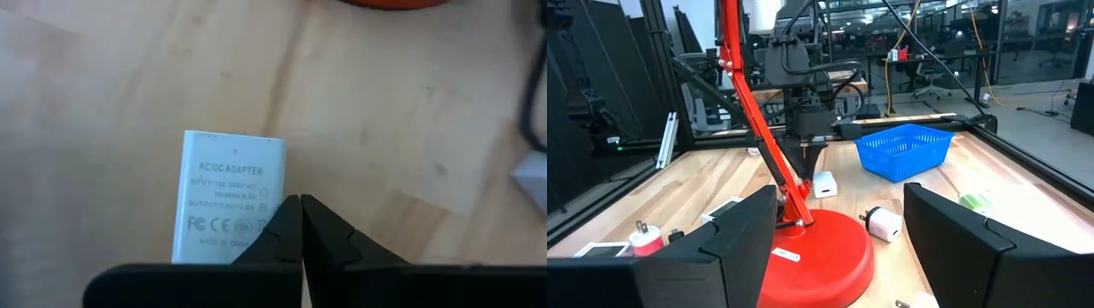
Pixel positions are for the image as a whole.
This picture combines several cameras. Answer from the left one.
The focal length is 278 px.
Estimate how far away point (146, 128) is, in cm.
10.9
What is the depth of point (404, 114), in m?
0.12
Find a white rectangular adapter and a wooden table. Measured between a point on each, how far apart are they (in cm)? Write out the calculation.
White rectangular adapter: pixel (224, 194), depth ≈ 9.2 cm
Wooden table: pixel (401, 128), depth ≈ 12.1 cm
Difference in the image plane ≈ 7.7 cm
Depth difference = 12.1 - 9.2 = 2.9 cm
Straight-line distance = sqrt(difference in the image plane^2 + depth difference^2) = sqrt(7.7^2 + 2.9^2) = 8.2 cm
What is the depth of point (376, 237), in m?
0.12
